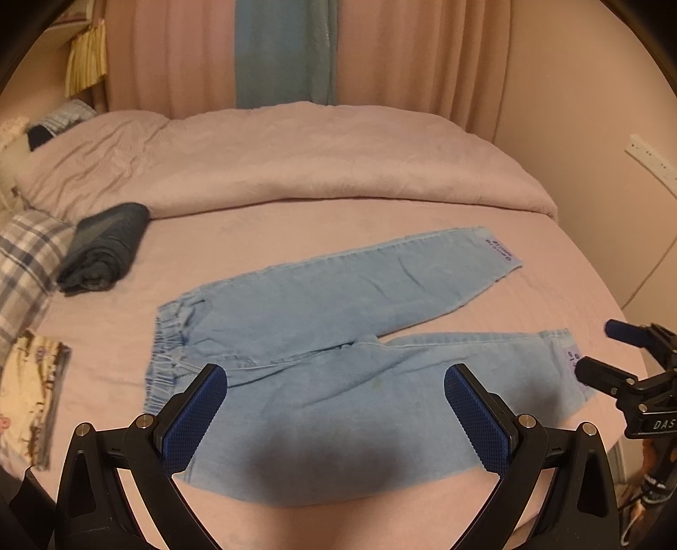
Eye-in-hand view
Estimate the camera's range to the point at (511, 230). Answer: 52.4 centimetres.
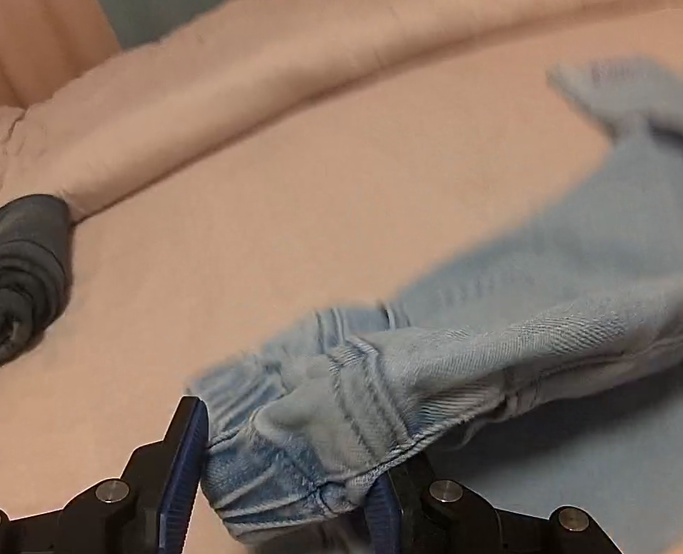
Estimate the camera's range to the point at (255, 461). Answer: 10.2 centimetres.
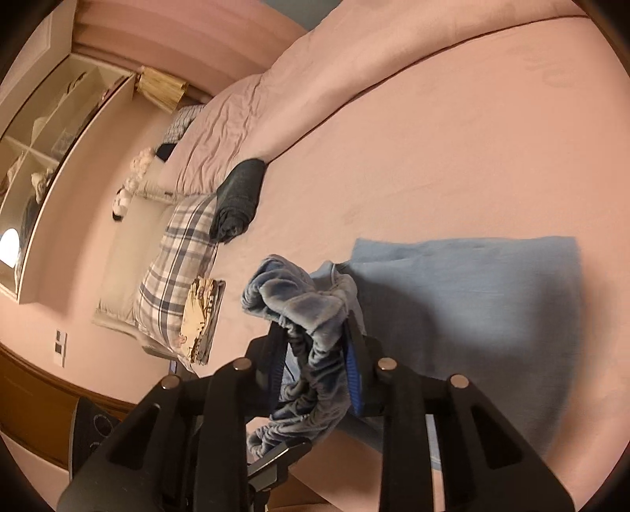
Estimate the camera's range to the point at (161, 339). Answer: 72.9 centimetres.
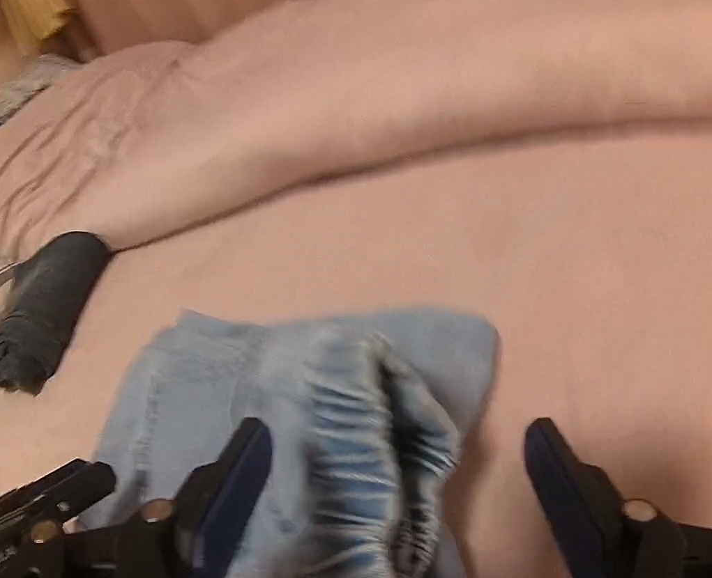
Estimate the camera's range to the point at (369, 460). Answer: 12.9 centimetres.
